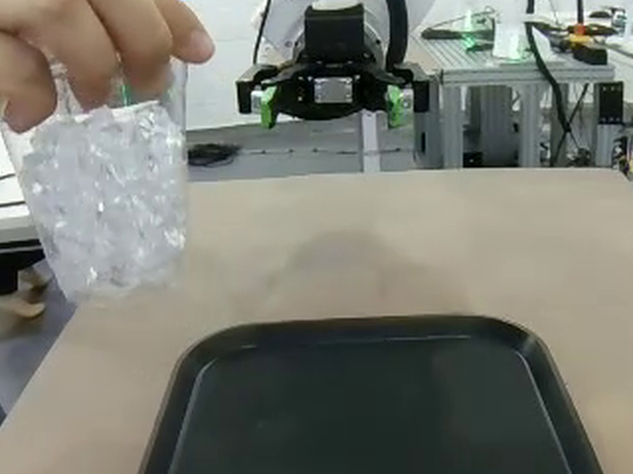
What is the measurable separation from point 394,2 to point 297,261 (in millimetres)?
270

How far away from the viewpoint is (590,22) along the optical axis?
254.8 cm

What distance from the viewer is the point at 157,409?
1.555 ft

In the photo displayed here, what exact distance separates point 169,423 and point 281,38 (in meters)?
0.38

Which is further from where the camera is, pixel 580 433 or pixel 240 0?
pixel 240 0

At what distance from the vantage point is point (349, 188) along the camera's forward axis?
0.85m

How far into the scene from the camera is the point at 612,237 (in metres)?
0.69

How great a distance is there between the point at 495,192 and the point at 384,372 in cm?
38.7

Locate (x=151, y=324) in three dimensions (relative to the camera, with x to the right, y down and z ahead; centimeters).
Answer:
(-13.8, 7.2, 58.0)

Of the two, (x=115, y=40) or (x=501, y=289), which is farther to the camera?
(x=501, y=289)

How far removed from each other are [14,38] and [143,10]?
0.156 feet

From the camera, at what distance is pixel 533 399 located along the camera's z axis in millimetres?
456

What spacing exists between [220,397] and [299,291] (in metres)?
0.16

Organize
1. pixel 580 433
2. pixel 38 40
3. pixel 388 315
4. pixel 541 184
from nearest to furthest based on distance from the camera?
1. pixel 38 40
2. pixel 580 433
3. pixel 388 315
4. pixel 541 184

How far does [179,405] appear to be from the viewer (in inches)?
18.27

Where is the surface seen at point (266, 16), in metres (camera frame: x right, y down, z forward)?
(-0.046, -0.207, 0.645)

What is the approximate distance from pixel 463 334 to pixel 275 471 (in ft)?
0.63

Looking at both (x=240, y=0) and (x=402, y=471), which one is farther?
(x=240, y=0)

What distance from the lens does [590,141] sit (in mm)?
2464

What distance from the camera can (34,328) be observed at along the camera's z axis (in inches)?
92.83

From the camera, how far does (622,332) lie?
529mm

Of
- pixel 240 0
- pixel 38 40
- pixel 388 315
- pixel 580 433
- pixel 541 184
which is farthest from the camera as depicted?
pixel 240 0

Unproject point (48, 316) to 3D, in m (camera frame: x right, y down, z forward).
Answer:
(-0.956, 0.269, 2.410)
